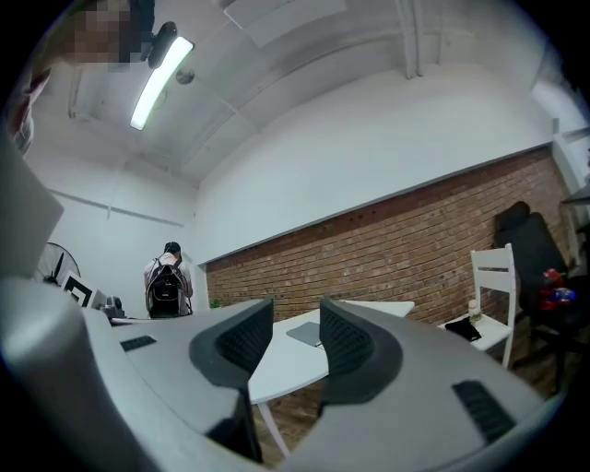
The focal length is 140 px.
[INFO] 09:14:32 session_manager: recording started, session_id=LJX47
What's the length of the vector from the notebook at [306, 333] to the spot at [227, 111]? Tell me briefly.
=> Around 2.58 m.
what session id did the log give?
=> The session id is LJX47.
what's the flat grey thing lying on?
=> It's lying on the white table.
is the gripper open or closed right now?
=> The gripper is open.
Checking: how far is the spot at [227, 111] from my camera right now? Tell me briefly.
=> Roughly 1.48 m from the viewpoint.
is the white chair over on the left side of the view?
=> No, the white chair is on the right side.
